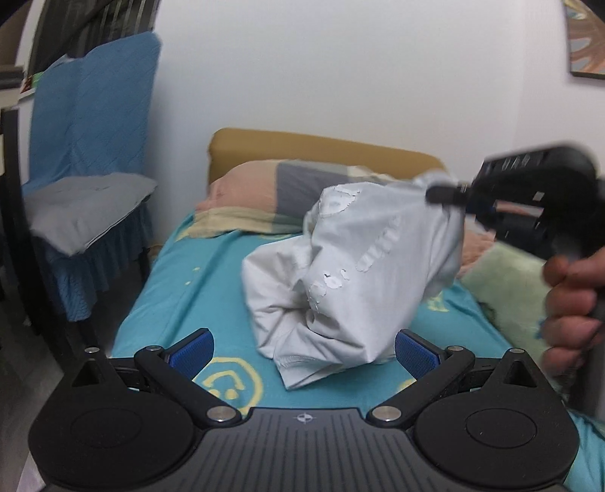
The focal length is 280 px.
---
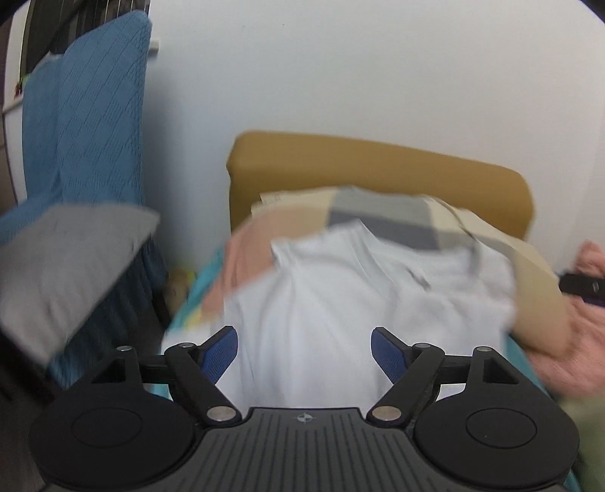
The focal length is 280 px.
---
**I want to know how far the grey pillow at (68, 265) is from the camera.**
14.4 inches

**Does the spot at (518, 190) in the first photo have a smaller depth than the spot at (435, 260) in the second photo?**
yes

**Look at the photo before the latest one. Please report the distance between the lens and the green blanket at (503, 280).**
14.4 inches

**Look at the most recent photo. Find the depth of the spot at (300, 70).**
22.2 inches

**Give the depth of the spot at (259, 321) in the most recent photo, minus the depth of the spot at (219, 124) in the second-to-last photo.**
-24.1 inches

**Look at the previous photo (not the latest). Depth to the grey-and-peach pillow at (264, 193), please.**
21.6 inches

